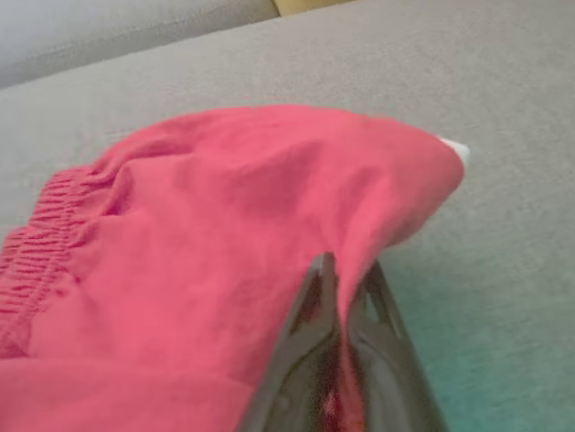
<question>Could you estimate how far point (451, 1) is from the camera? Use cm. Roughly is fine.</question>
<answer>About 34 cm.</answer>
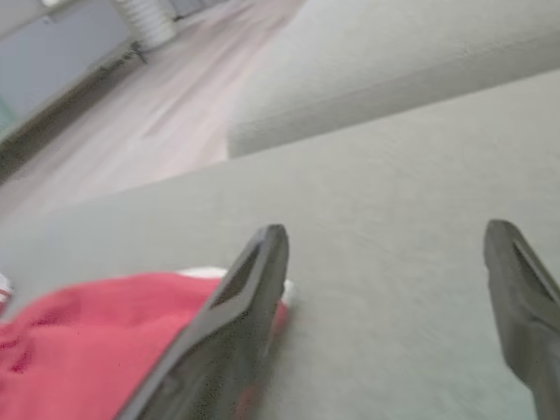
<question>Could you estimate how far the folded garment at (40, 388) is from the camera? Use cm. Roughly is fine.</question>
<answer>About 20 cm.</answer>
